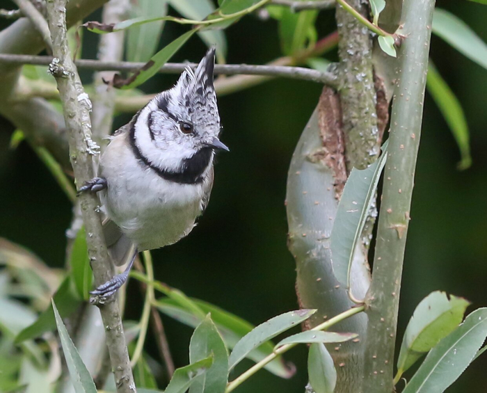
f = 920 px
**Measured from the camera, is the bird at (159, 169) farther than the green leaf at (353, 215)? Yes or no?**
yes

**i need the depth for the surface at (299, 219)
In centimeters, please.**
39.8

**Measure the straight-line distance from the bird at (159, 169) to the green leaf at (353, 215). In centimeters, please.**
13.8

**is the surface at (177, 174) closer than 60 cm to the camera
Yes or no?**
yes

